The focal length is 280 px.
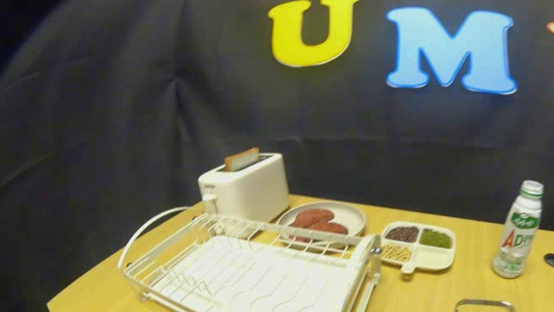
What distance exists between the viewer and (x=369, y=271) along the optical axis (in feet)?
1.28

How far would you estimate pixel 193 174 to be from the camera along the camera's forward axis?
107.1 centimetres

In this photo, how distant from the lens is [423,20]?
0.61 meters

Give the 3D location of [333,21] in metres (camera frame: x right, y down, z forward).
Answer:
(0.119, -0.472, 0.749)

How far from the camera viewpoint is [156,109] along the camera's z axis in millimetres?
987

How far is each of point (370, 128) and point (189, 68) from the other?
71.9cm

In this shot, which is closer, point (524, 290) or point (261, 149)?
point (524, 290)

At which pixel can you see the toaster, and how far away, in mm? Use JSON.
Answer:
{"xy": [246, 186], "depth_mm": 594}

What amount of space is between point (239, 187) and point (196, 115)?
1.852 feet

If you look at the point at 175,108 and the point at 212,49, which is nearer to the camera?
the point at 212,49

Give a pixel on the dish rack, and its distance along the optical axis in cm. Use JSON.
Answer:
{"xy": [250, 289], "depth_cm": 41.6}

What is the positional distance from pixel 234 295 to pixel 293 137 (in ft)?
1.91

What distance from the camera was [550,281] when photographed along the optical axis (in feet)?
0.85

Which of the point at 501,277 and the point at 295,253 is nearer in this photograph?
the point at 501,277

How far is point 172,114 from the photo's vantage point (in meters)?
1.04

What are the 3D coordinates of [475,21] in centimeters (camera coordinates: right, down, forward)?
(44.6, -45.7, 53.5)

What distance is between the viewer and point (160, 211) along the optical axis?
3.376 feet

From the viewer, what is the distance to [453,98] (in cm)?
60.6

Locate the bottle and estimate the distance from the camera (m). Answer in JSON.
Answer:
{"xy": [518, 233], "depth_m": 0.296}

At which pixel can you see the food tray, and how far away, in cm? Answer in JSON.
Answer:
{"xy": [419, 246], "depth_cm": 45.0}

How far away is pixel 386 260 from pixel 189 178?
33.44 inches
